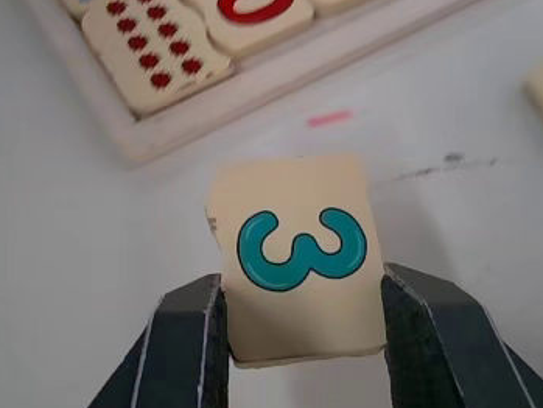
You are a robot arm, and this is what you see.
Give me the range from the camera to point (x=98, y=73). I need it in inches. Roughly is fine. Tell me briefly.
Somewhere near 6 inches.

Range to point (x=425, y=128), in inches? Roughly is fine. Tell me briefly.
Estimated at 6 inches.

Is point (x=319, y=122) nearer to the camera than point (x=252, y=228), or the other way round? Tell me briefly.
Point (x=252, y=228) is closer.

